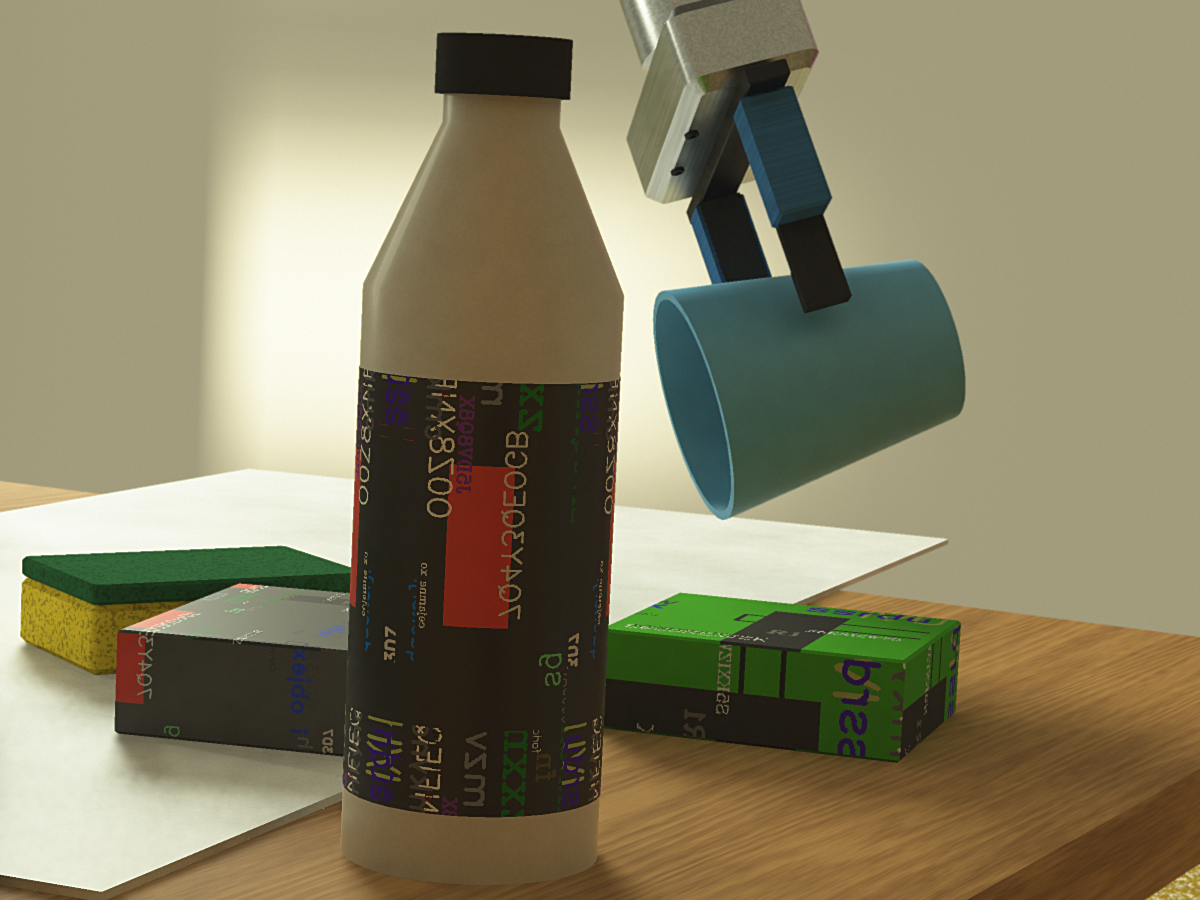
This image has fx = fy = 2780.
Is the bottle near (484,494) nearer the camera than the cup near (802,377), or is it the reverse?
The bottle, I think.
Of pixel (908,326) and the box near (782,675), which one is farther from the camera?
Looks like pixel (908,326).
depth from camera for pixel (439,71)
It's about 60.6 cm away.
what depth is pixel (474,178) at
About 59.7 cm.
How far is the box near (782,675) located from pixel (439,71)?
approx 22.2 cm
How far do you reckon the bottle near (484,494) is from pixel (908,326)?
It comes to 35.4 cm.
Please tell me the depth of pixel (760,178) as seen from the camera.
Around 90.8 cm.
